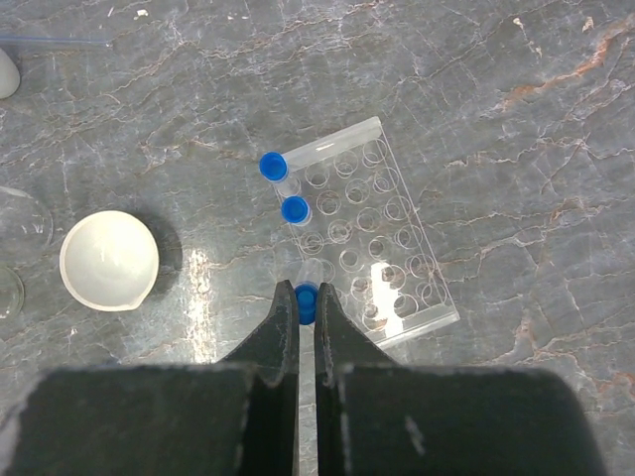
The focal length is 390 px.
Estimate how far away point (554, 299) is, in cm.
26.2
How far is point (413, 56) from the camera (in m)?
0.270
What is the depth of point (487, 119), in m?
0.267
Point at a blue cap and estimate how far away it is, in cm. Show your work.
Position in the image: (274, 169)
Edges: (263, 156), (285, 177)
Span in the image = sqrt((285 - 263)^2 + (177 - 156)^2) = 30 px
Actual span ≈ 1.4 cm
Distance = focal length * actual span / span in the image = 390 * 1.4 / 30 = 18.2 cm
